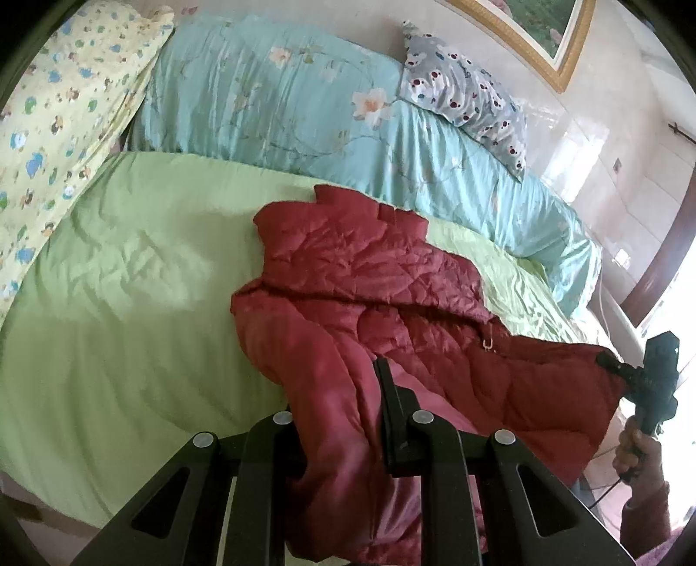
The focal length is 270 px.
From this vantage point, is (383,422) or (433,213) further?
(433,213)

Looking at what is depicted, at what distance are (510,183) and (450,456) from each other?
0.82 meters

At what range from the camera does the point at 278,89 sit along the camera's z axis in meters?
0.49

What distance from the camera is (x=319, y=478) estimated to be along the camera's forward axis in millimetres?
68

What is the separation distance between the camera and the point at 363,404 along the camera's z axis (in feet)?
0.29

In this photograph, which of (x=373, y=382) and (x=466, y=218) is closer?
(x=373, y=382)

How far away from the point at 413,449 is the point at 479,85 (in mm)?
795

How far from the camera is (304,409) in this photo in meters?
0.09

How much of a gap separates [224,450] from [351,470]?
4.1cm

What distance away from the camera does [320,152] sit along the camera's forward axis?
59.0cm

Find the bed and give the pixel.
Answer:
[131,314]

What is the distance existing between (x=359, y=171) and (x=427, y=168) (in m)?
0.17

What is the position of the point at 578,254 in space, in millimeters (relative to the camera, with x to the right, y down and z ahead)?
(892, -136, 766)

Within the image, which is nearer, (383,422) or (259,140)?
(383,422)

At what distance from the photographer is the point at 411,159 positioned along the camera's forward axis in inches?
23.78

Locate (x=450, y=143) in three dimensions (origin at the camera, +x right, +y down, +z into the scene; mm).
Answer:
(257, -366, 581)

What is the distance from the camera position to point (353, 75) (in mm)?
483

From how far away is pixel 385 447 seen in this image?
0.250 ft
